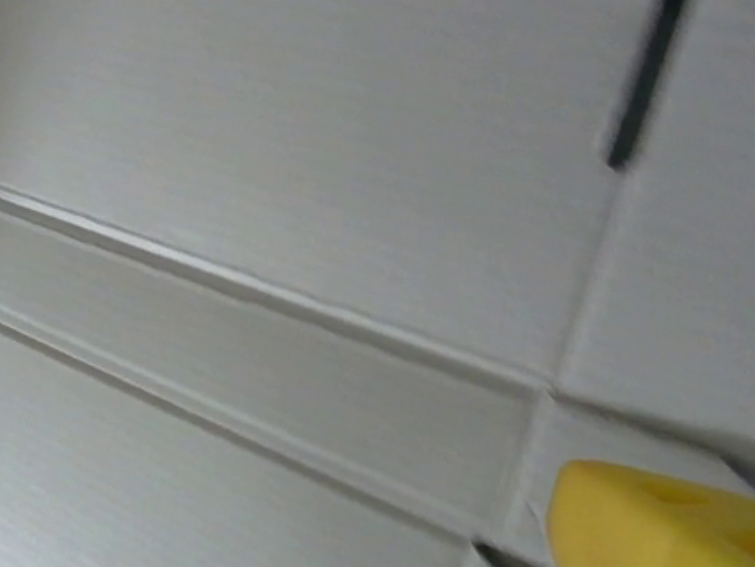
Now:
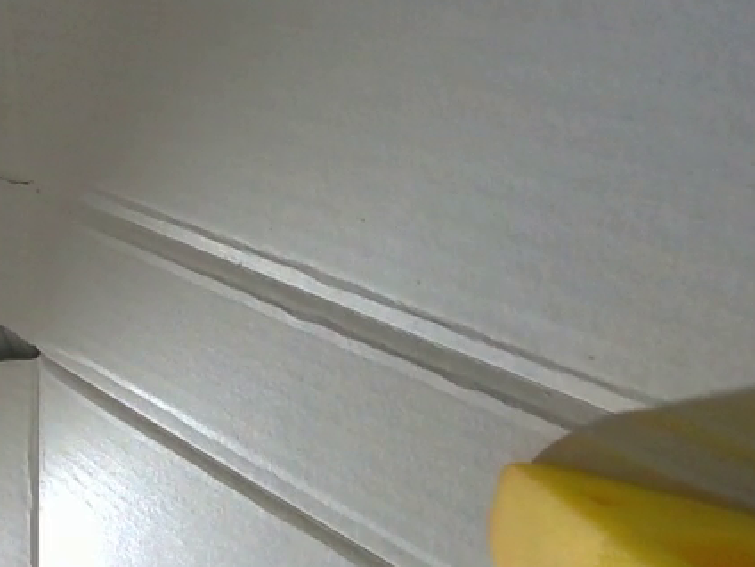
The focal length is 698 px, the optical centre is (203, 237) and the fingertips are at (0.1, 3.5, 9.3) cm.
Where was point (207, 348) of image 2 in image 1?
[44, 272]
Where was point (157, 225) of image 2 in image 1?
[19, 200]
